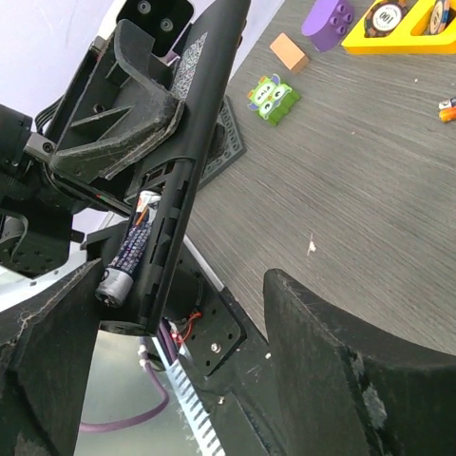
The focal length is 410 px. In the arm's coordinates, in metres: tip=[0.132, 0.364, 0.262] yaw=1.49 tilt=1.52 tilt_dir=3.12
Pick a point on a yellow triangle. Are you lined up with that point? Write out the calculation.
Yellow triangle: at (408, 42)
Going straight down, the gripper lands at: (181, 275)
Gap right in the picture: about 0.082 m
Gap up in the picture: about 0.307 m
Picture right, in the arm's axes = (cos(yaw), sin(yaw)) = (cos(1.49), sin(1.49)) = (0.081, 0.997)
Picture up, in the arm's axes = (-sin(yaw), cos(yaw)) = (-0.997, 0.081)
Move = gap right * picture right + gap up * picture up = 0.082 * (0.081, 0.997) + 0.307 * (-0.997, 0.081) = (-0.299, 0.107) m
Target = tip + move = (0.132, 0.364) + (-0.299, 0.107) = (-0.167, 0.471) m
Distance to move = sqrt((-0.299)^2 + 0.107^2) = 0.318 m
Lined up (within 0.02 m)? 0.318 >= 0.02, so no
